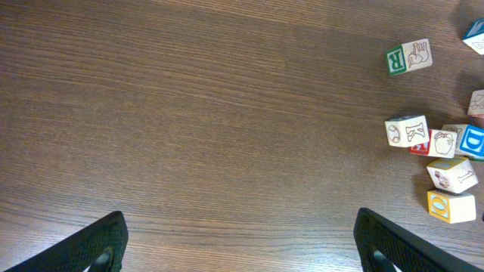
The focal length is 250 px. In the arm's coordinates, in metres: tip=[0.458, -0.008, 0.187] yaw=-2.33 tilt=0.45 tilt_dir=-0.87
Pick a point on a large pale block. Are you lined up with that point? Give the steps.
Large pale block: pixel (451, 206)
Spot straight below the gripper: (232, 163)
Error right in the picture ≈ 0.249 m
Error up in the picture ≈ -0.045 m
Picture right, in the arm's axes = (cos(yaw), sin(yaw)) = (cos(-2.33), sin(-2.33)) = (-0.688, -0.725)
Picture up, in the arm's axes = (-sin(yaw), cos(yaw)) = (0.725, -0.688)
Move = error right × picture right + error up × picture up = 0.249 × (-0.688, -0.725) + (-0.045) × (0.725, -0.688) = (-0.204, -0.150) m
New position = tip + move = (0.458, -0.008) + (-0.204, -0.150) = (0.254, -0.158) m
Distance to move = √((-0.204)² + (-0.150)²) = 0.253 m
Lined up (within 0.02 m)? 0.253 ≥ 0.02, so no
